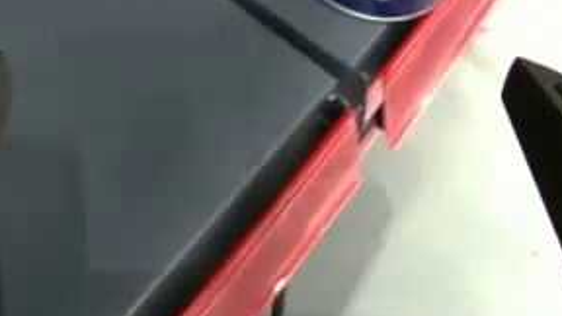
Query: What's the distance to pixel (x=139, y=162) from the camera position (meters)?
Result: Around 0.205 m.
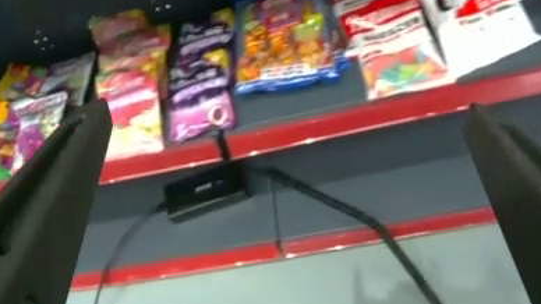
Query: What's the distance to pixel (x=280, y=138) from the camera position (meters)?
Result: Around 0.716 m.
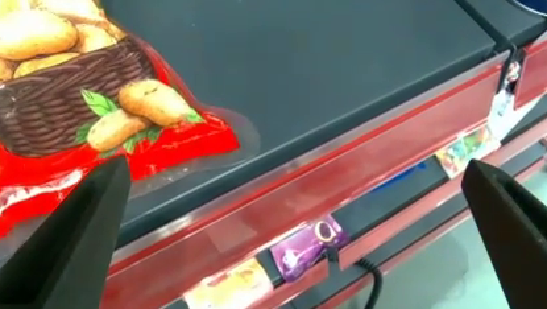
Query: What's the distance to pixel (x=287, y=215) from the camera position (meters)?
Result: Around 0.214 m.
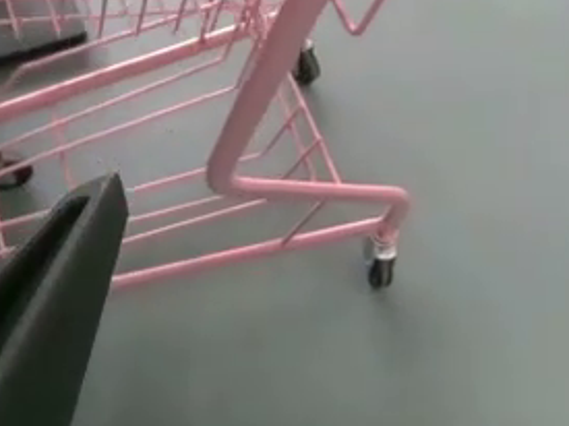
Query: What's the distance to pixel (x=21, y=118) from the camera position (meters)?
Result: Around 1.076 m.
